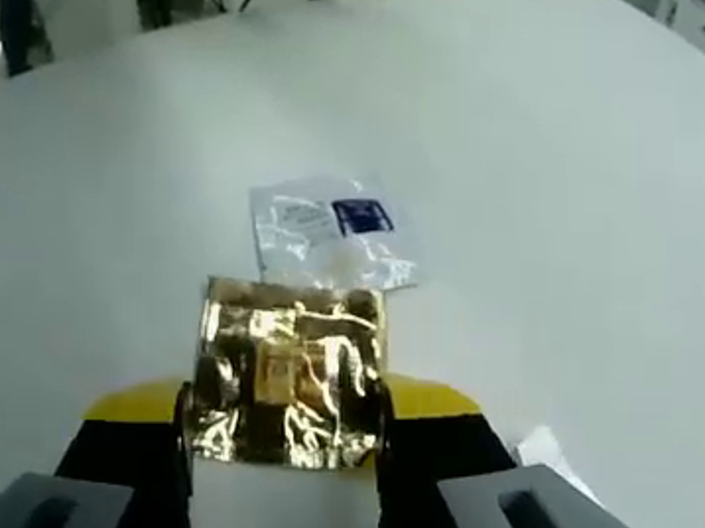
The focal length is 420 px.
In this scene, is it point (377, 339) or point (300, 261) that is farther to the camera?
point (300, 261)

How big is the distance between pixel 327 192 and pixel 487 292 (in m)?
0.082

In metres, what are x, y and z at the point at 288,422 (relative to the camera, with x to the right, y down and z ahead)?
(-0.018, 0.049, 0.122)

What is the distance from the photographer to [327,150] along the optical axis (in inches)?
7.95

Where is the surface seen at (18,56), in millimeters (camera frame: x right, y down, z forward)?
(-1598, -965, 1350)

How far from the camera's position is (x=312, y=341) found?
135mm

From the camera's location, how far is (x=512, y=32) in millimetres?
345

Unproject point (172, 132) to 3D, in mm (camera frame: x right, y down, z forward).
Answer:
(-95, -69, 200)

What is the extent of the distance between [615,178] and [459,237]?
0.130m

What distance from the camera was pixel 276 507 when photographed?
0.107m

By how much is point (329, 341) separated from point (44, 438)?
10.4cm

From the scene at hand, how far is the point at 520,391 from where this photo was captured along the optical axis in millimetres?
137

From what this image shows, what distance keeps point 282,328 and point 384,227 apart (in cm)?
6.4

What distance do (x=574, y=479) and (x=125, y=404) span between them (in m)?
0.140

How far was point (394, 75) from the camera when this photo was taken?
0.843 ft

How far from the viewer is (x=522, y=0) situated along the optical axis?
433 mm

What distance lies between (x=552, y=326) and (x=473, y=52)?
24.2cm

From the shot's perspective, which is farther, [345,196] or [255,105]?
[255,105]

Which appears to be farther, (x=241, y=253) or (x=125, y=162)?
(x=125, y=162)

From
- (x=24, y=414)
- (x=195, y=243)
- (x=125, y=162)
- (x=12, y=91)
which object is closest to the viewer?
(x=24, y=414)

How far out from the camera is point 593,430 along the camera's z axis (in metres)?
0.128

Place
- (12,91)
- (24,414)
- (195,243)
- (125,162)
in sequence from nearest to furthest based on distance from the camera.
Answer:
(24,414)
(195,243)
(125,162)
(12,91)

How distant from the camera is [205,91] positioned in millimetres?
226
